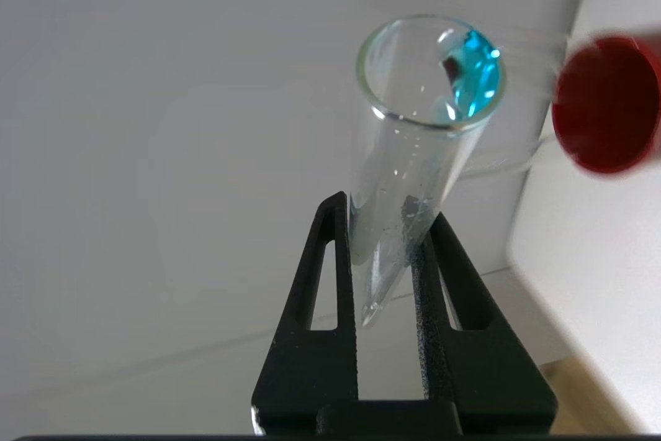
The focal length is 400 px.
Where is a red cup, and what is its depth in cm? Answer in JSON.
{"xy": [648, 95], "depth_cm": 26.1}
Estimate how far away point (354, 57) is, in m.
0.33
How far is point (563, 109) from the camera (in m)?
0.27
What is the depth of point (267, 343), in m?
0.54
